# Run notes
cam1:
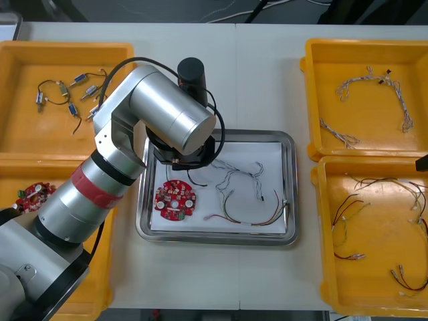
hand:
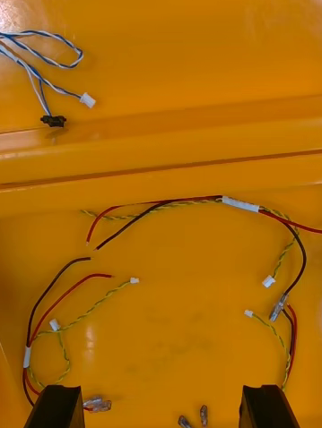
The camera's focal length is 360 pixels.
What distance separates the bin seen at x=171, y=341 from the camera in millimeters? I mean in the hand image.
278
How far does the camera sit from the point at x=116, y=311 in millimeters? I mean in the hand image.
269
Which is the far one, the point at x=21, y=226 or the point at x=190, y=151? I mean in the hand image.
point at x=21, y=226
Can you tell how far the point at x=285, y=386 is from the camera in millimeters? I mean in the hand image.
290
